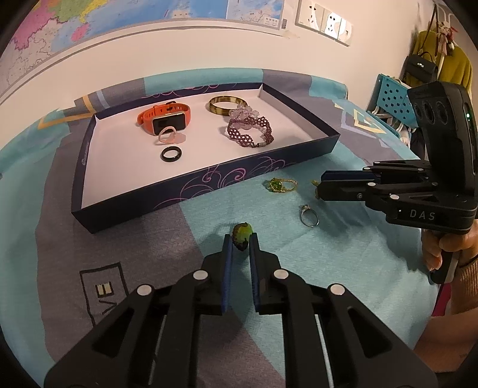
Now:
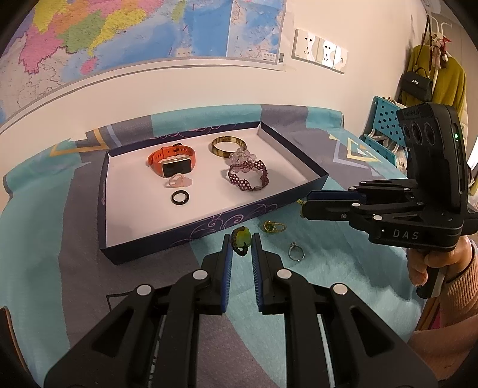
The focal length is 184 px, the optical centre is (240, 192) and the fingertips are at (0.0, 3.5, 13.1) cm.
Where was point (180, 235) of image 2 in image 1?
[169, 192]
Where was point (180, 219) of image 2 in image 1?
[170, 176]
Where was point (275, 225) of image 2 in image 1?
[284, 183]
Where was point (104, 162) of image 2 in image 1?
[90, 123]
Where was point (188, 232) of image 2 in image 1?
[178, 188]
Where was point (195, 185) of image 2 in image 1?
[190, 141]
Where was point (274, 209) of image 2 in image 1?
[281, 167]
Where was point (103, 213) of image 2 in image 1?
[81, 174]
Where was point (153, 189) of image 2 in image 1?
[142, 147]
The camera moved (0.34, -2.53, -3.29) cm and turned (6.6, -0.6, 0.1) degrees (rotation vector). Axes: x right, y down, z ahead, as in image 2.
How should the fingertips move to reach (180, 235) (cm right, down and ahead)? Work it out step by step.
Same point in image 1: (169, 192)
Lens distortion: too large to triangulate
Depth by eye ≈ 16.5 cm
Right of the camera ≈ -5.6 cm
Down from the camera ≈ 4.0 cm
Offset = (right, down, depth) − fingertips = (-5.6, 4.0, 16.5) − (0.0, 3.5, 13.1) = (-5.6, 0.5, 3.4) cm
Between the fingers? no
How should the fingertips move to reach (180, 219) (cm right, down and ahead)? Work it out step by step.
Same point in image 1: (170, 176)
Lens distortion: small
With the camera's turn undone = (170, 176) rotated by (-6.6, 0.6, -0.1) degrees = (172, 197)
Shift in y = 197 − 219 = -22 px
Pixels from centre = 197 − 192 = 5 px
Depth = (focal length × move down − pixels from centre × move ahead) ÷ shift = (184 × (-2.53) − 5 × (-3.29)) ÷ (-22) = (-465.52 − (-16.45)) ÷ (-22) = -449.07 ÷ (-22) = 20.4 cm
Right of the camera ≈ -6.9 cm
Down from the camera ≈ 3.1 cm
Offset = (right, down, depth) − fingertips = (-6.9, 3.1, 20.4) − (0.0, 3.5, 13.1) = (-6.9, -0.4, 7.3) cm
Between the fingers? no
